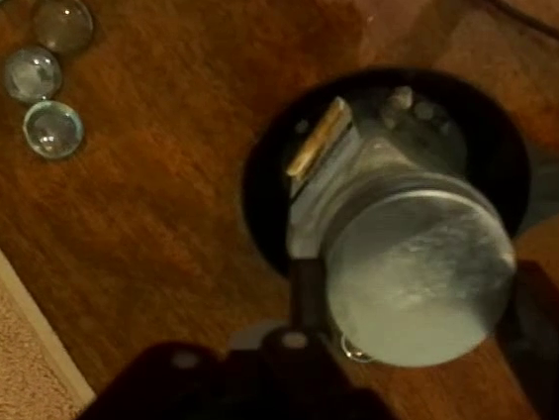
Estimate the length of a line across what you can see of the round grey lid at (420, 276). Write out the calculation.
True span: about 4.3 cm
Endpoints: (413, 176), (427, 364)
Span in pixels = sqrt((427 - 413)^2 + (364 - 176)^2) = 189 px
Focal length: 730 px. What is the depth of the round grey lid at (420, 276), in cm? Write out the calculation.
Distance from the camera = focal length * true span / span in pixels = 730 * 4.3 / 189 = 16.6 cm
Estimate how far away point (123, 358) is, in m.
0.298
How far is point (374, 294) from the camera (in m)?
0.163
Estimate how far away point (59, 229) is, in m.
0.279
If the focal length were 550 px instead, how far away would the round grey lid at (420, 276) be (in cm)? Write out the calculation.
Distance from the camera = focal length * true span / span in pixels = 550 * 4.3 / 189 = 12.5 cm
